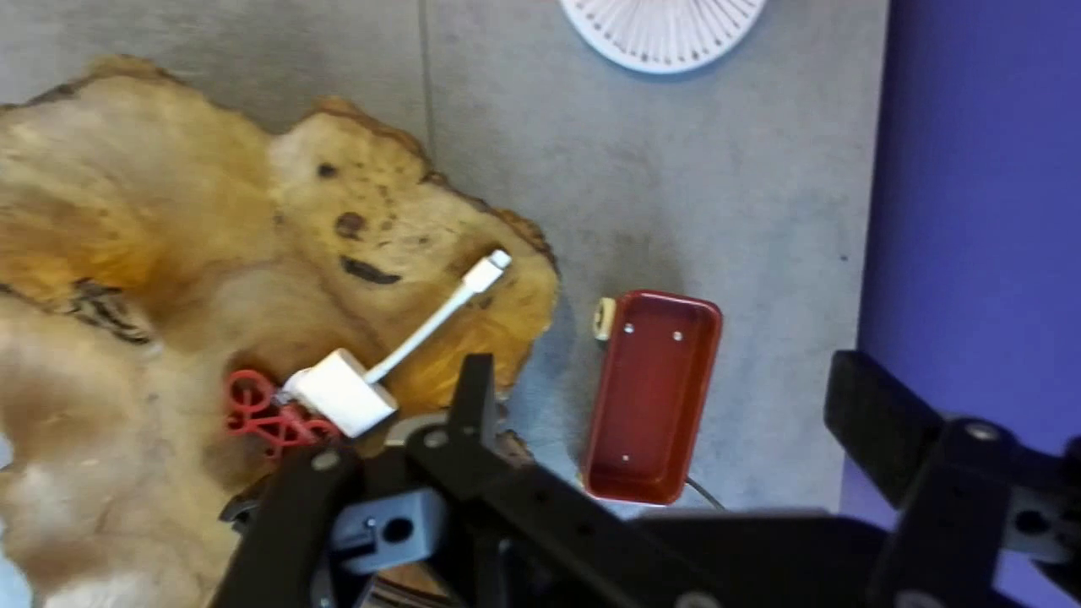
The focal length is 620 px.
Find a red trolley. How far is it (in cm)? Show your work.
Location: (655, 397)
Opposite edges: (597, 389), (702, 407)
Size in pixels = sqrt((702 - 597)^2 + (407 - 389)^2) = 107 px
True size: about 5.6 cm
Depth = focal length * true size / size in pixels = 620 * 5.6 / 107 = 32.4 cm
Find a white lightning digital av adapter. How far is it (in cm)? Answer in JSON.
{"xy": [343, 393], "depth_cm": 27.7}
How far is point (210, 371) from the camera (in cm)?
27.1
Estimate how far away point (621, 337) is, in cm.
31.5
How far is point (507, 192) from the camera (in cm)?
29.1
